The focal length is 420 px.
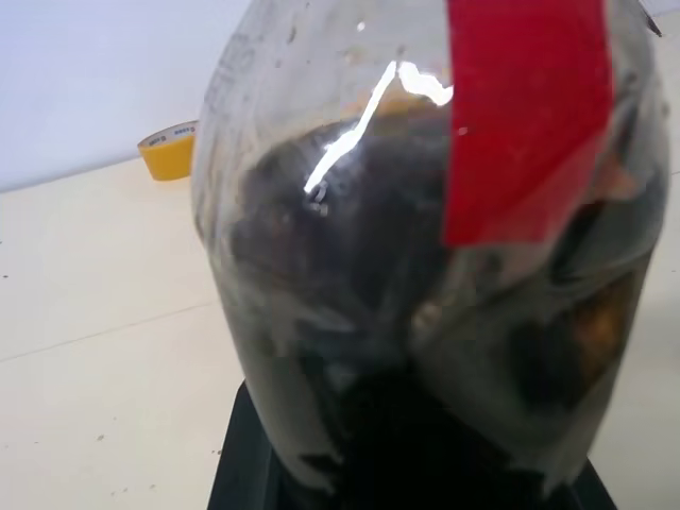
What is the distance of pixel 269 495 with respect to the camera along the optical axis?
54mm

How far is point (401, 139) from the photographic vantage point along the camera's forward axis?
0.132 metres

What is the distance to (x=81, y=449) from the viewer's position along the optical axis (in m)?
0.193

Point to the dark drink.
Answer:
(361, 267)

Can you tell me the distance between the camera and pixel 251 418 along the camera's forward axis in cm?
6.4

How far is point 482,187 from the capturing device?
0.122 m
